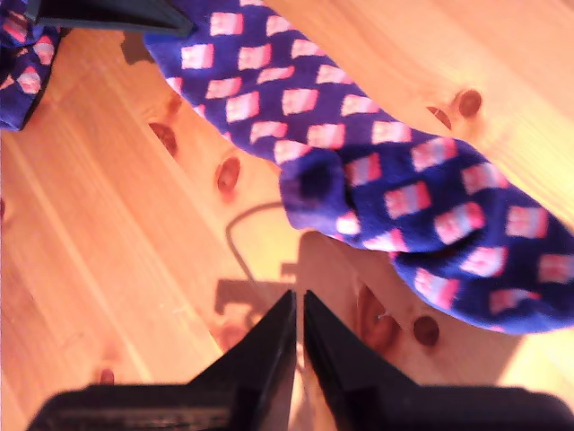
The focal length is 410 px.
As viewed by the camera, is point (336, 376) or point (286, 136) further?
point (286, 136)

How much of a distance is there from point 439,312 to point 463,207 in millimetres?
64

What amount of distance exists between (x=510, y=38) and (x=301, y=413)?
0.801ft

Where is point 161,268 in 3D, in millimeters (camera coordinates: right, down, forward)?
(-85, 35, 267)

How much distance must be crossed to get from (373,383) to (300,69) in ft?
0.666

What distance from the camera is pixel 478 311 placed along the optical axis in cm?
18.3

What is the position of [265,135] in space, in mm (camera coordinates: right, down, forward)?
(-15, -46, 235)

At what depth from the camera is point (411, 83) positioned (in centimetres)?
24.5

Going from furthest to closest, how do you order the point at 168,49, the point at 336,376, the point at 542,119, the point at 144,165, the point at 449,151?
1. the point at 144,165
2. the point at 168,49
3. the point at 542,119
4. the point at 449,151
5. the point at 336,376

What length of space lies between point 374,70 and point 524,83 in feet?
0.275

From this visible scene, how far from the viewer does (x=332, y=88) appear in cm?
23.5

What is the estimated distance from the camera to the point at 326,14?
0.267 m

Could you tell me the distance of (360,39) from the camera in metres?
0.258

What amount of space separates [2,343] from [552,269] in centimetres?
34.4

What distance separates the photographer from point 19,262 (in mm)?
296

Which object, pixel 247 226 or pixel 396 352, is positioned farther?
pixel 247 226

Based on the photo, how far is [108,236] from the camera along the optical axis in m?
0.281

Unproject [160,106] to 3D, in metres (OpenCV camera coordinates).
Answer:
(-0.092, -0.077, 0.288)

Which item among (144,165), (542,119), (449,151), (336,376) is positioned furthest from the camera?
(144,165)

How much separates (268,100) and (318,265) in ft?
0.336

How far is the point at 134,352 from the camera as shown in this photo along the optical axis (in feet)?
0.859

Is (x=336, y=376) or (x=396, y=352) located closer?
(x=336, y=376)

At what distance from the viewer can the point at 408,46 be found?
9.82 inches
